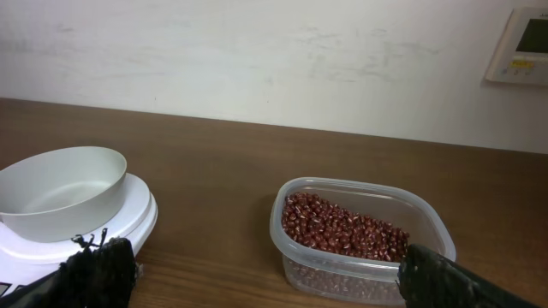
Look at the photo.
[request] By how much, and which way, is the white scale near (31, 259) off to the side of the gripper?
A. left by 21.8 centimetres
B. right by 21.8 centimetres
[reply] A. left by 21.8 centimetres
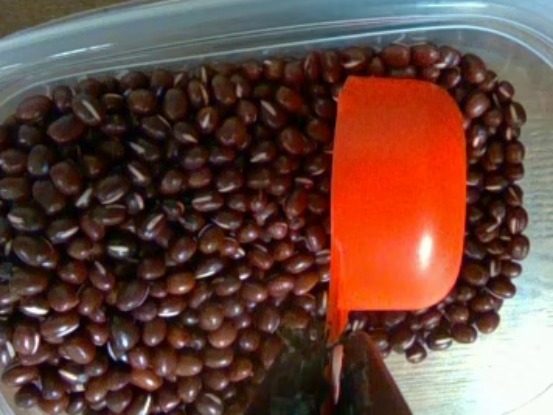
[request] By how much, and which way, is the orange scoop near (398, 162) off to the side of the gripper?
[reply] right by 1.3 centimetres
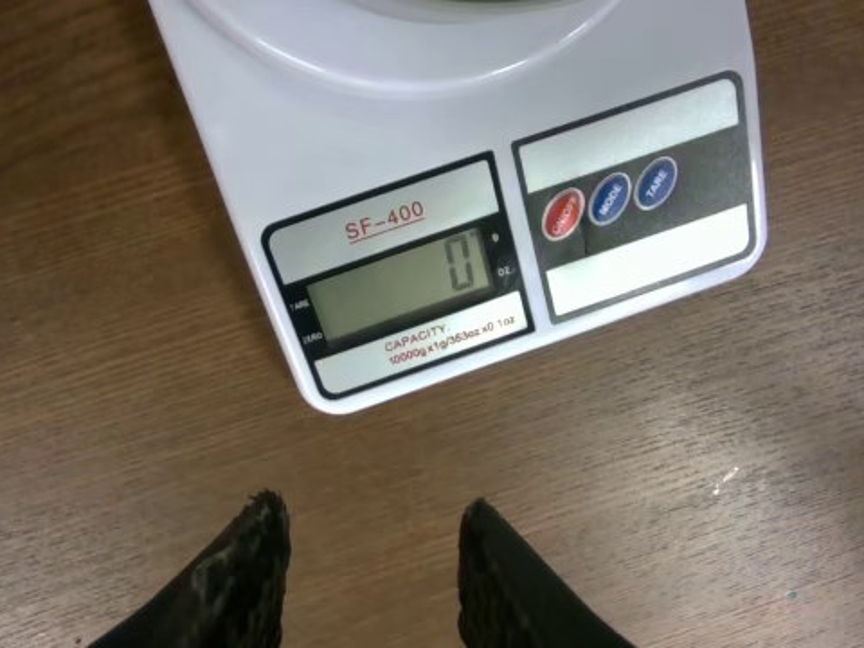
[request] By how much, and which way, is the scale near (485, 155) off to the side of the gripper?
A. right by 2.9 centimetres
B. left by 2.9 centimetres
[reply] A. right by 2.9 centimetres
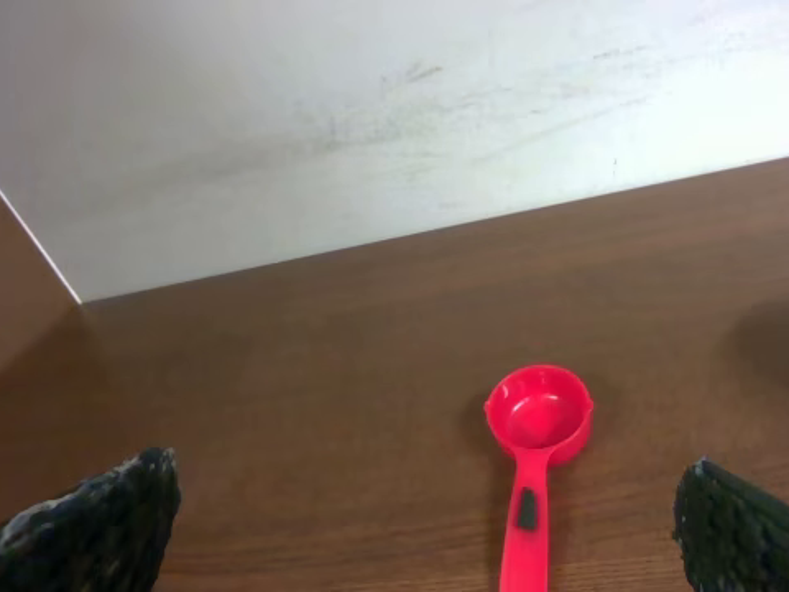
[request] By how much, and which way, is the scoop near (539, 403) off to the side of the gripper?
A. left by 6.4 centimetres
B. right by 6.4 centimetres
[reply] B. right by 6.4 centimetres
